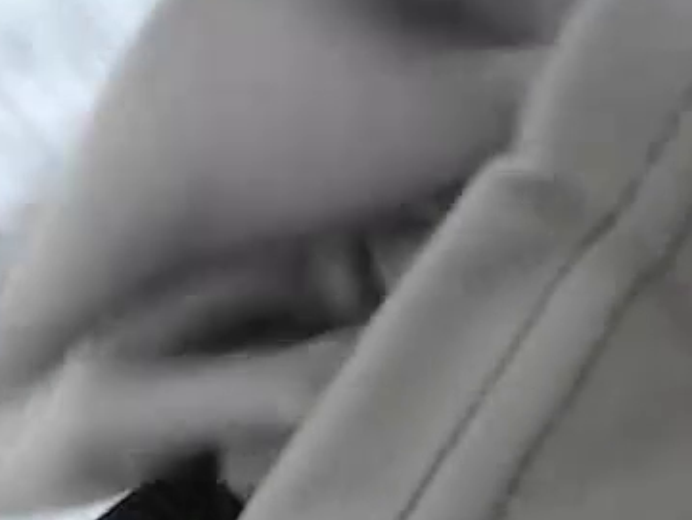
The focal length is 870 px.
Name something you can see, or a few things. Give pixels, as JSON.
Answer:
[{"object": "stitched hem", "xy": [593, 233]}]

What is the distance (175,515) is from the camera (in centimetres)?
10.5

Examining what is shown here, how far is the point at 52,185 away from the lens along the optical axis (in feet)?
0.44

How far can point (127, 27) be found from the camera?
12.9cm

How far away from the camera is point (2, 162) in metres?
0.13

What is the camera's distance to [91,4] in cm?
12.7

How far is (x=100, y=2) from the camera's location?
12.7 cm
